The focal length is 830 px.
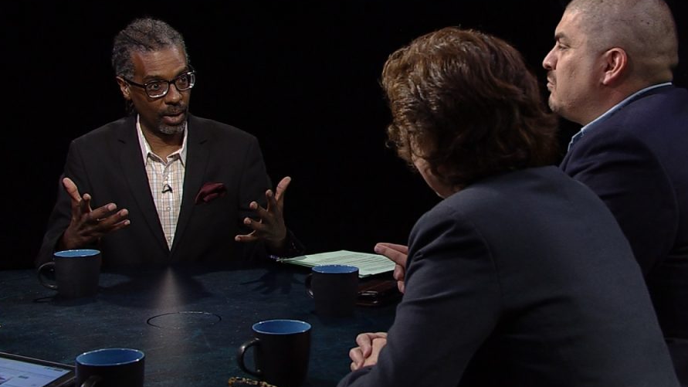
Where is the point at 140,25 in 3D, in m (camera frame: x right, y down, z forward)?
(-0.77, -0.64, 3.17)

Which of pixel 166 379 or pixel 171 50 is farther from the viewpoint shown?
pixel 171 50

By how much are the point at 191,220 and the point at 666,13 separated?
1.69 m

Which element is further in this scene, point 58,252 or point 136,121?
point 136,121

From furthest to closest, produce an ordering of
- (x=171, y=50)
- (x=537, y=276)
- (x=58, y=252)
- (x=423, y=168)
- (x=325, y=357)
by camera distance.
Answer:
(x=171, y=50) → (x=58, y=252) → (x=325, y=357) → (x=423, y=168) → (x=537, y=276)

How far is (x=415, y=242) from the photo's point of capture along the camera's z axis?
3.89 ft

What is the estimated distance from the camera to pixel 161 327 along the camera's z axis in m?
1.82

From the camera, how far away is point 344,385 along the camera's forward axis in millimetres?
1289

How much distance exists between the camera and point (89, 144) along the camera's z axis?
3.05 metres

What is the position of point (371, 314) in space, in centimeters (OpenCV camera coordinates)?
(7, 29, 196)

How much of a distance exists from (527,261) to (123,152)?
2182mm

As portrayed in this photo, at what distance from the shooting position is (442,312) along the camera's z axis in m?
1.12

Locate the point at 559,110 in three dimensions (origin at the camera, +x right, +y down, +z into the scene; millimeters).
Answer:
(588, -228, 2248)

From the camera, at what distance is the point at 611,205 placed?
70.7 inches

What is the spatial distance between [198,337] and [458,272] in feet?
2.58

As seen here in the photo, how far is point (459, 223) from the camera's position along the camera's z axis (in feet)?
3.70

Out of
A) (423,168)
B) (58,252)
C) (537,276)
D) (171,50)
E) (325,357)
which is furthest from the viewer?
(171,50)

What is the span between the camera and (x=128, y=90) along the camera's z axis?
313 centimetres

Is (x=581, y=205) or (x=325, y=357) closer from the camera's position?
(x=581, y=205)

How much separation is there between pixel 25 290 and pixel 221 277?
0.52 metres

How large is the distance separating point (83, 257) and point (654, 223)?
4.45ft

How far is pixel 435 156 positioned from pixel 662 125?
2.87 feet

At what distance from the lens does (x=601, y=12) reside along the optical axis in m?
2.18
